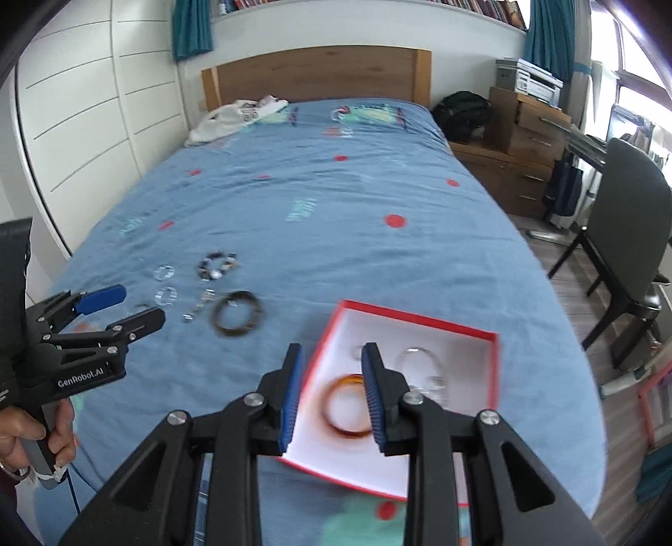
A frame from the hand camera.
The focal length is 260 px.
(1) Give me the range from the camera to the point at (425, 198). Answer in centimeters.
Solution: ~57 cm
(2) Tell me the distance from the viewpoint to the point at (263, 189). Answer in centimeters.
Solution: ~63 cm
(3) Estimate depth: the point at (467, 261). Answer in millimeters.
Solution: ~404 mm
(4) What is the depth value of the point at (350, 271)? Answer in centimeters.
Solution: ~40 cm
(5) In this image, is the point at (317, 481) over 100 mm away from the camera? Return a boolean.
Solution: True
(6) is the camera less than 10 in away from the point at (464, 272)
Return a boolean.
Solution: False
